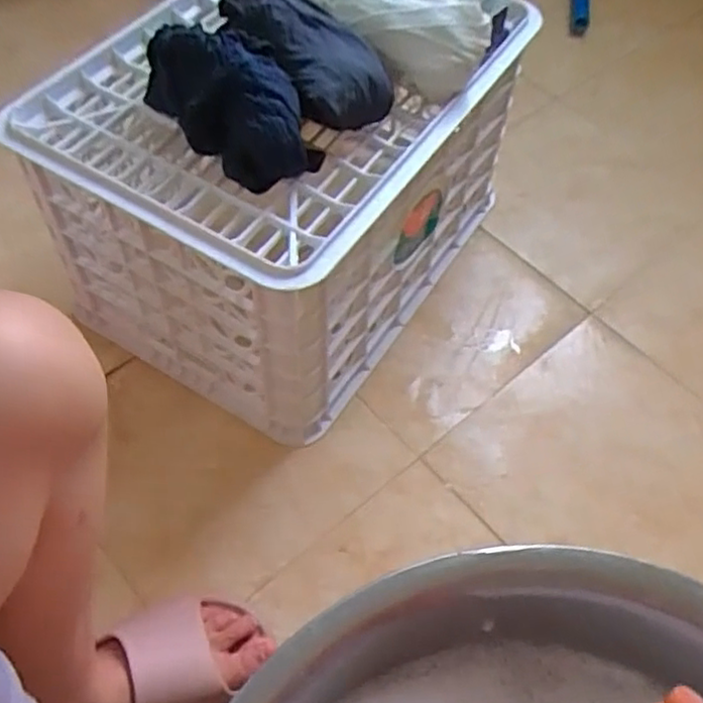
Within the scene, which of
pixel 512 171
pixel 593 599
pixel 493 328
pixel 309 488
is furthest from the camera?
pixel 512 171

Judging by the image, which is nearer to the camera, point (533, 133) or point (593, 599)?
point (593, 599)

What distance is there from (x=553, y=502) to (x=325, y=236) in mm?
370

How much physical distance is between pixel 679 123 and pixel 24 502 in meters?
1.158

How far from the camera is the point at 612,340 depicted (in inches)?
32.53

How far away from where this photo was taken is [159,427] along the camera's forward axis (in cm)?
70.2

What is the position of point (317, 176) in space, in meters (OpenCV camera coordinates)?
(-0.029, -0.146, 0.576)

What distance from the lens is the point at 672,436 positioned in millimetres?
742

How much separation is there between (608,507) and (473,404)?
0.582 ft

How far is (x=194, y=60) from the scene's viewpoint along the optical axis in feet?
1.821

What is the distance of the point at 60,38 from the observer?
892mm

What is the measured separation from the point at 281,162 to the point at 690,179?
30.69 inches

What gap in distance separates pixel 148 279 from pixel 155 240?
0.084 metres

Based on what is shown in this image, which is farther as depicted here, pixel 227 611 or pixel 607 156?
pixel 607 156

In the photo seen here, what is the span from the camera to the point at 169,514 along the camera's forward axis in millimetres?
657

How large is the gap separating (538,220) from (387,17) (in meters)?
0.377

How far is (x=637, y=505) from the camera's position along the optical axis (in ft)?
2.284

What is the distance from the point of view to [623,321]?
826mm

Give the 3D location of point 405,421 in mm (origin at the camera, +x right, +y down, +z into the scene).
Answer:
(60, 77, 748)

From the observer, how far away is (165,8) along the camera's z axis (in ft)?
2.221

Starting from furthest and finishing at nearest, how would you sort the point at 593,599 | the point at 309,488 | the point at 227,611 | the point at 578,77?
the point at 578,77 → the point at 309,488 → the point at 227,611 → the point at 593,599

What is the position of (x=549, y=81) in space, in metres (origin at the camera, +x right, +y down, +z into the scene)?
(0.308, -0.420, 1.071)
